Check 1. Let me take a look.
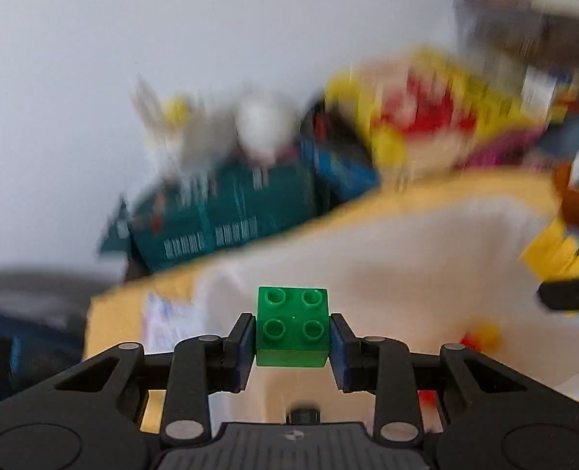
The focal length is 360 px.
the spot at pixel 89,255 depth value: 0.697m
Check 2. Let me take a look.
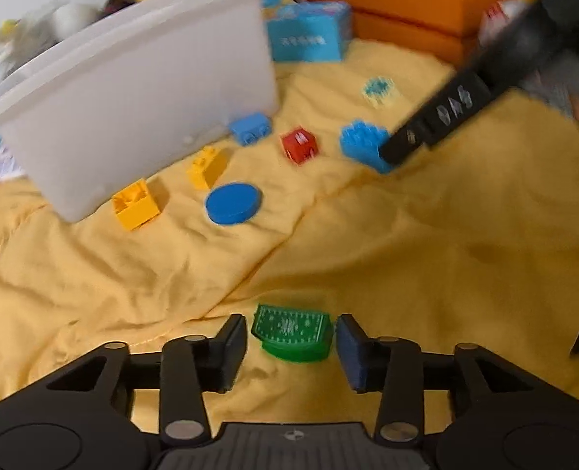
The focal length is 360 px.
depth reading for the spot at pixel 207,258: 0.236m
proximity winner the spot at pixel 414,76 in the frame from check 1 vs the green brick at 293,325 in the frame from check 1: The green brick at 293,325 in the frame from check 1
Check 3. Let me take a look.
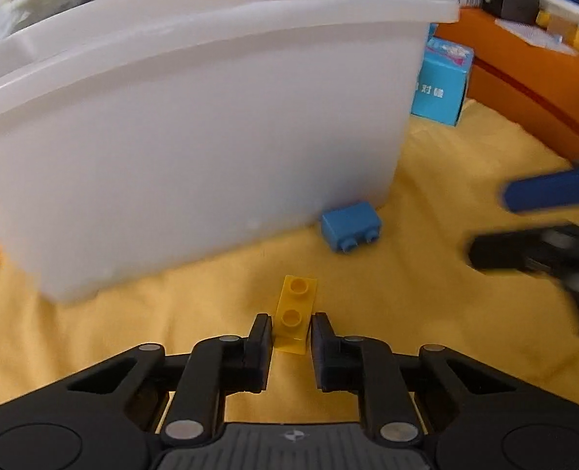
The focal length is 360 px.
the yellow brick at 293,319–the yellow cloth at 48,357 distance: 0.139m
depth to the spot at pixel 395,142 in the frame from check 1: 0.402m
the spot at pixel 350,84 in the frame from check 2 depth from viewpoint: 0.353m
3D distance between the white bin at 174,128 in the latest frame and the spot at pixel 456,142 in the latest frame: 0.243m
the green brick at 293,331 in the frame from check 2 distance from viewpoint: 0.166m
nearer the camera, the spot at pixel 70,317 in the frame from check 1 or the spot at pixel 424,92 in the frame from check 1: The spot at pixel 424,92 in the frame from check 1
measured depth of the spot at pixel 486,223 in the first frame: 0.275m
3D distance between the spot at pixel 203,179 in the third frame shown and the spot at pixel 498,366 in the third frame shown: 0.174m
